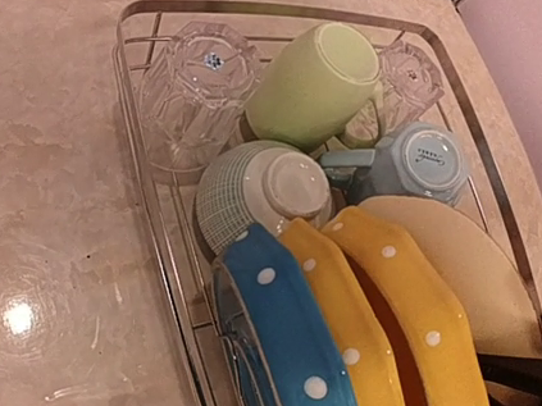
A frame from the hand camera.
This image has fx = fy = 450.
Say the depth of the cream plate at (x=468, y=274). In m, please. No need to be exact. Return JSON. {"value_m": 0.21}
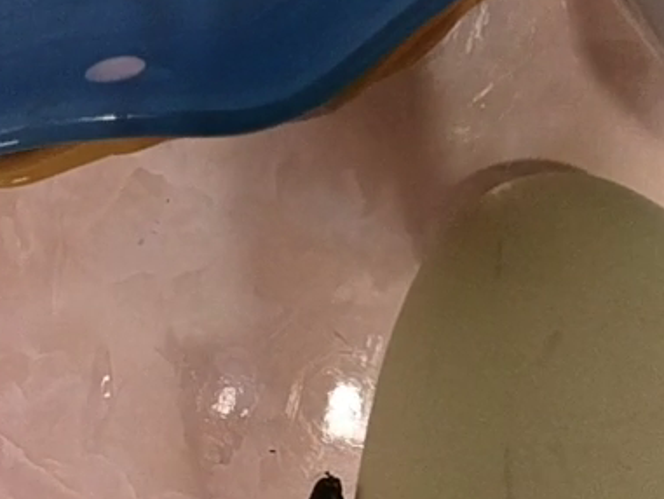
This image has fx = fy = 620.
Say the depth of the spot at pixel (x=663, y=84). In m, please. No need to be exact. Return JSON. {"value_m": 0.14}
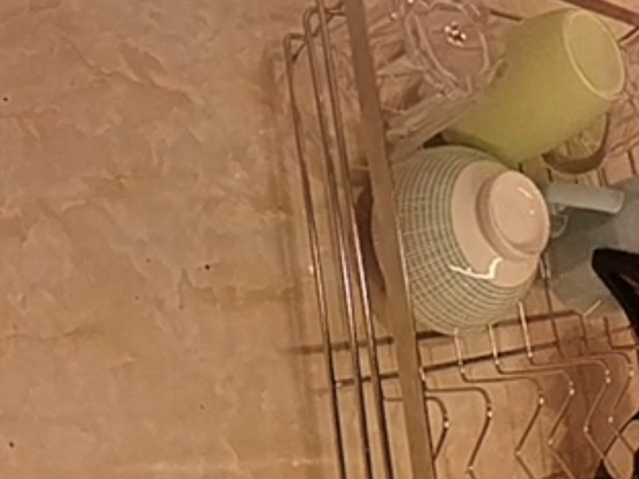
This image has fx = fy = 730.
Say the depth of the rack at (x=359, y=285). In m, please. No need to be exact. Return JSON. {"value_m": 0.41}
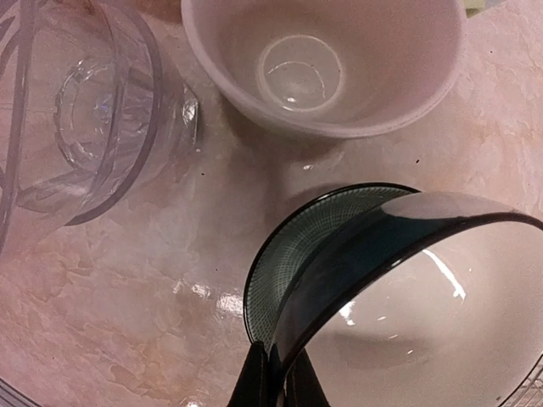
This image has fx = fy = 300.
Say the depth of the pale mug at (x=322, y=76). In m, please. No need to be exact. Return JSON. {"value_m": 0.16}
